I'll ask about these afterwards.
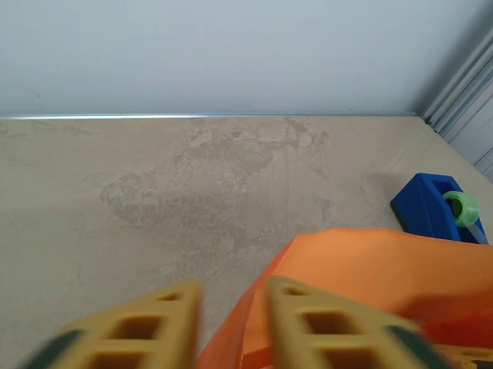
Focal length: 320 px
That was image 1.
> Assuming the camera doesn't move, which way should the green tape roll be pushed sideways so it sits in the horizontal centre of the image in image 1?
Left.
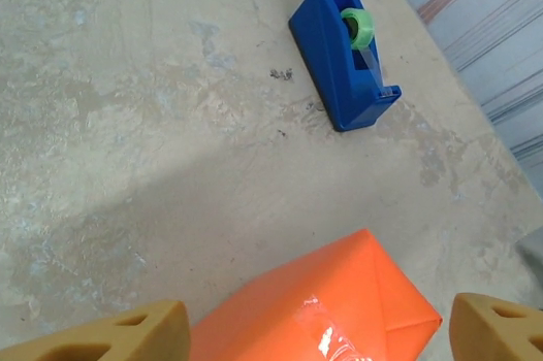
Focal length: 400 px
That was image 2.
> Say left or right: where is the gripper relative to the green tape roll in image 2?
Left.
